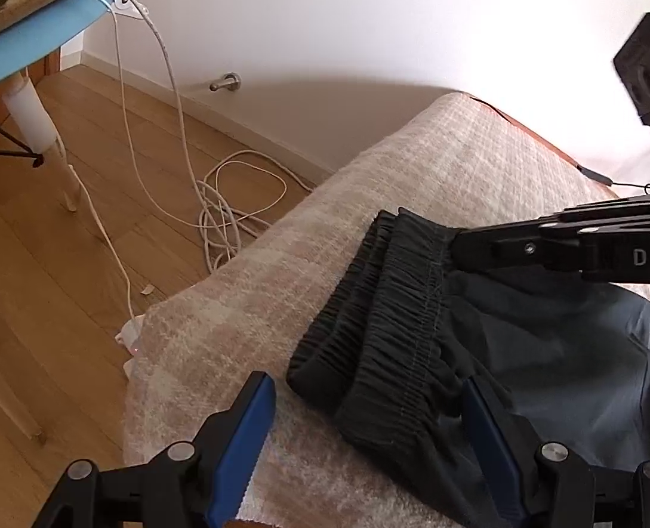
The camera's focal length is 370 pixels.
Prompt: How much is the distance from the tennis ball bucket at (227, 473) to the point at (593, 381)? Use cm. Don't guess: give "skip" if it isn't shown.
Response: skip

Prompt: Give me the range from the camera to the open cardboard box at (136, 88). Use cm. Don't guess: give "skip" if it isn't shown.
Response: skip

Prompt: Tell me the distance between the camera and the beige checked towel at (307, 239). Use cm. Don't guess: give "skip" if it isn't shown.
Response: 18.0

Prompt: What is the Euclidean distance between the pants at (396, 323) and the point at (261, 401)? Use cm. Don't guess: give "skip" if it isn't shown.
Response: 5.4

